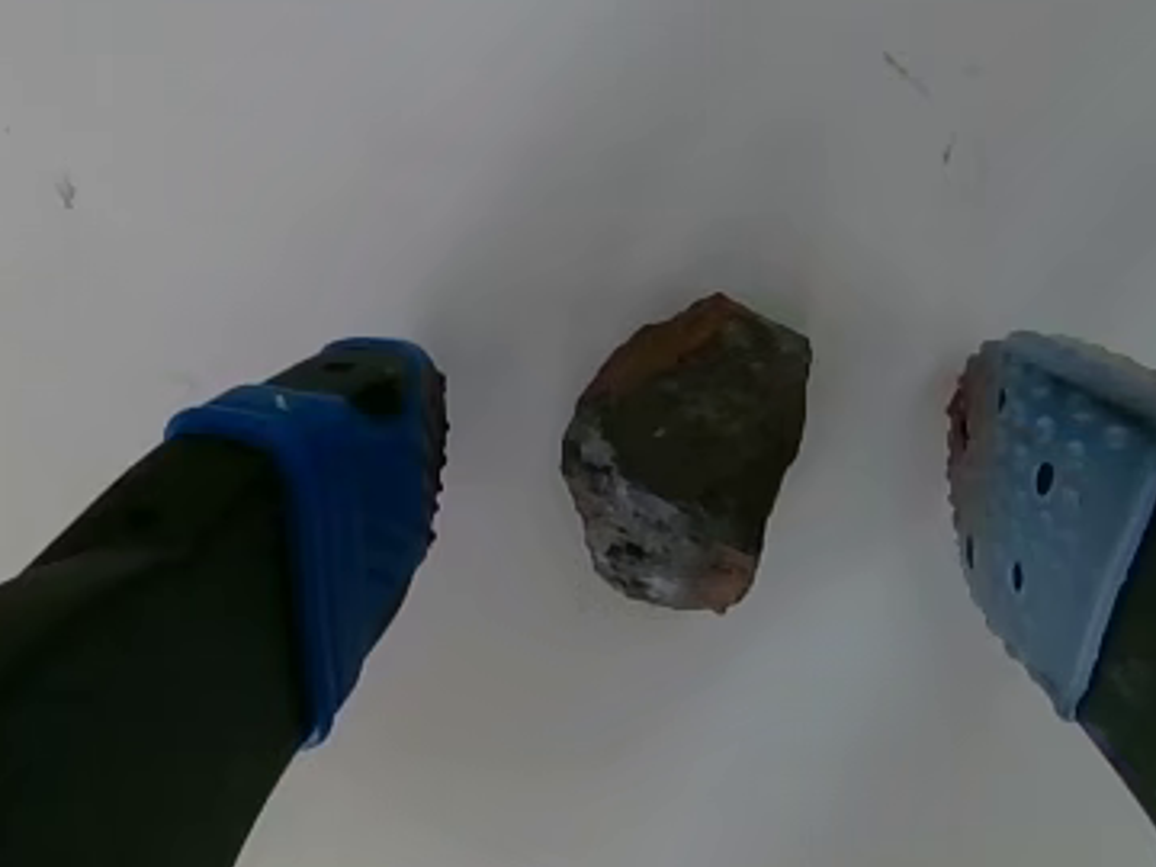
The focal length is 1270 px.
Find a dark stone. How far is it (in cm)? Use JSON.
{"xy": [688, 451], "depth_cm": 10.6}
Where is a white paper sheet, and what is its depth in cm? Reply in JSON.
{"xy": [512, 14], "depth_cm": 11.1}
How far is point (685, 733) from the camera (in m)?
0.130
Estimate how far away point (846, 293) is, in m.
0.117
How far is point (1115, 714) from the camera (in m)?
0.109
